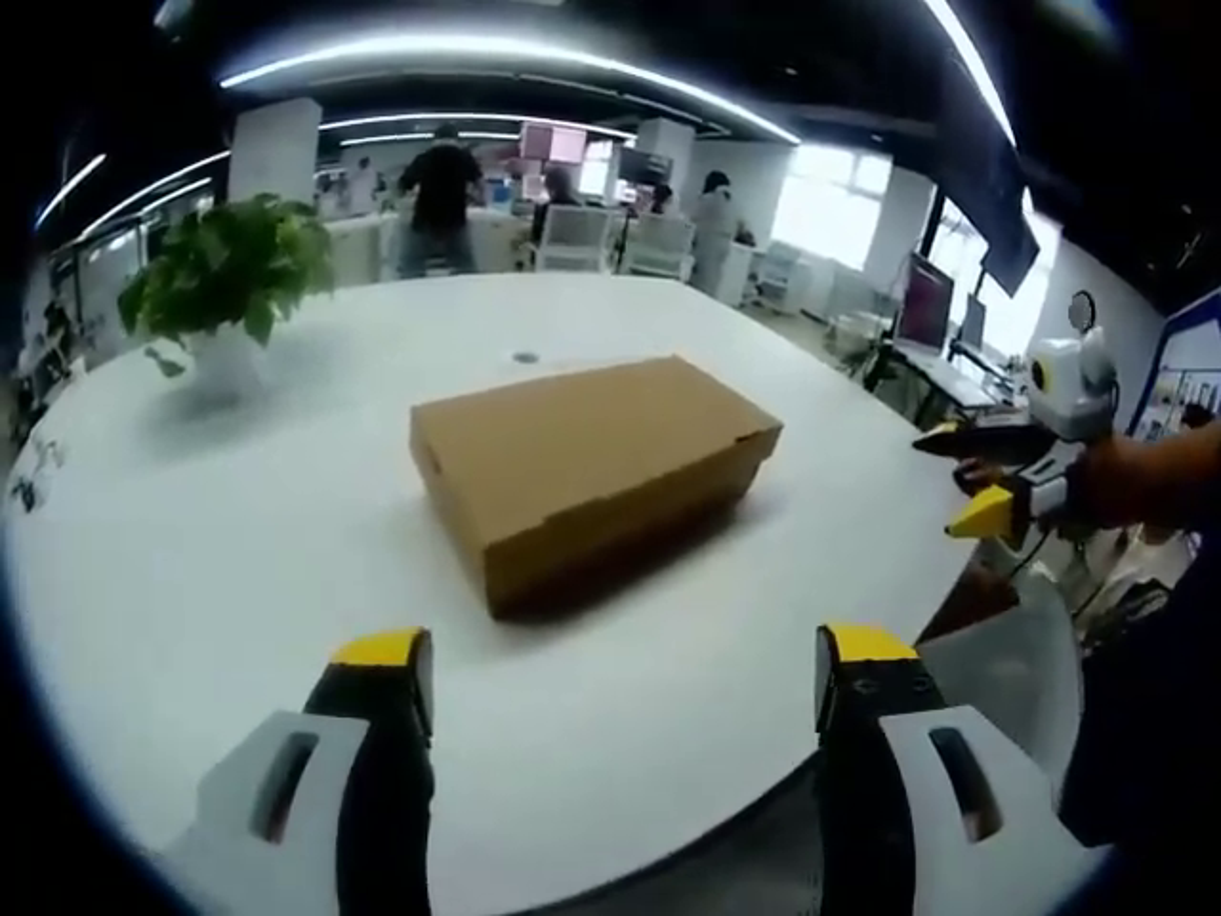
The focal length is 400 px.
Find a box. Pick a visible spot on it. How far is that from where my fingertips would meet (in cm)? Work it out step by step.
Where the fingertips would meet: pixel (617, 610), depth ≈ 12.4 cm
Box: pixel (561, 478), depth ≈ 25.6 cm
Ahead = object depth − fingertip depth = 25.6 − 12.4 = 13.2 cm
Right of the fingertips ≈ -3.8 cm
Down from the fingertips ≈ -3.6 cm
Distance = √(ahead² + right² + down²) = √(13.2² + (-3.8)² + (-3.6)²) = 14.2 cm
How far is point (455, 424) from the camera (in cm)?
28.0
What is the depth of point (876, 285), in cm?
389.8
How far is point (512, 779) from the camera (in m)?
0.17
